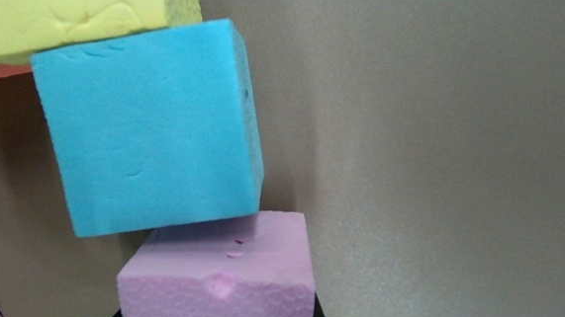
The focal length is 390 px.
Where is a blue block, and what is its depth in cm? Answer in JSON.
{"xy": [150, 110], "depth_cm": 11.4}
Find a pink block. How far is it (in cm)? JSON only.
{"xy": [216, 294], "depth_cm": 11.4}
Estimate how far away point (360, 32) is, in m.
0.160
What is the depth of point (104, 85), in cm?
11.3
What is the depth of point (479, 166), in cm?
16.9
